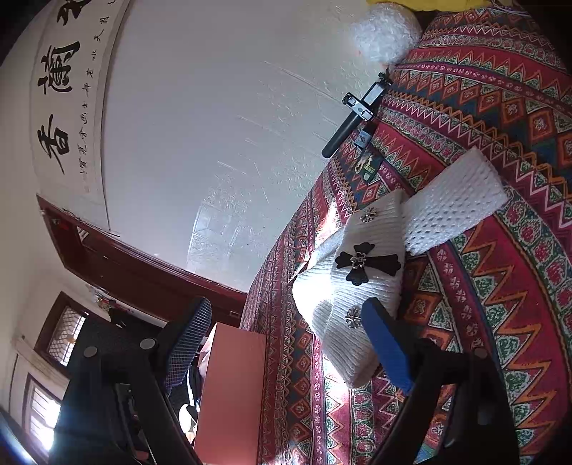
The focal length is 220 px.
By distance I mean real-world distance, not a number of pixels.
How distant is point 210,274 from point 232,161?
2.088 feet

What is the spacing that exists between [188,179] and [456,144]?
0.768 meters

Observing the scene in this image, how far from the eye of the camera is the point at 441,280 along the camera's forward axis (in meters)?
0.154

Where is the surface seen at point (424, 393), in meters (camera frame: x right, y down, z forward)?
(0.045, 0.050, 0.045)

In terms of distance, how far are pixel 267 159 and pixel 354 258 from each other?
535mm

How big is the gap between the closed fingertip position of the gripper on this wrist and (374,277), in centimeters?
10.4

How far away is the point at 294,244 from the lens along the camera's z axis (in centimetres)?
55.1

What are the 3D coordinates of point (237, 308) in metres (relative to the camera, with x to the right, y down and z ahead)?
(-0.420, 0.682, 1.962)

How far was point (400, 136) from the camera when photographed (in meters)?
0.278

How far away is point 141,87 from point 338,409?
90.5cm

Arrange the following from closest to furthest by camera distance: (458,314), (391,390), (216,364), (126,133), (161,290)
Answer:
(458,314) → (391,390) → (216,364) → (126,133) → (161,290)

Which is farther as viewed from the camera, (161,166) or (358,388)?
(161,166)

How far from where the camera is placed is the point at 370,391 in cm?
16.5

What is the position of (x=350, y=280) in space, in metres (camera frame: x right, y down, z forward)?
(0.065, 0.043, 0.202)

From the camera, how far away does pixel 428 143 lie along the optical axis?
8.49 inches

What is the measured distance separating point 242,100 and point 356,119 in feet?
1.052

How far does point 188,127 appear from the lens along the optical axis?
1.936 feet

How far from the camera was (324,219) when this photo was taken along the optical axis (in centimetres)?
44.5

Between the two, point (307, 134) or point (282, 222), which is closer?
point (307, 134)

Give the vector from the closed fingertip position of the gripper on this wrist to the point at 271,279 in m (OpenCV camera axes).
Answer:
(-0.031, 0.088, 0.495)

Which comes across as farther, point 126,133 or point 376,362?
point 126,133

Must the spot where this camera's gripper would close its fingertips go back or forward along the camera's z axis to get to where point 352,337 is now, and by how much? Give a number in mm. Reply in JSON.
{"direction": "forward", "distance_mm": 65}

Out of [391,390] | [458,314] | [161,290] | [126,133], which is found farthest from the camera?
[161,290]

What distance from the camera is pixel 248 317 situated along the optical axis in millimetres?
729

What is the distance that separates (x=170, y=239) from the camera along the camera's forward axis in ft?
3.060

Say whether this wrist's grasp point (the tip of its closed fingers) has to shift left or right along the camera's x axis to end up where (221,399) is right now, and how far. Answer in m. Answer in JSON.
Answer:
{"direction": "left", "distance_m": 0.121}

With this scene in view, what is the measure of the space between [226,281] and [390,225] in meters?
1.025
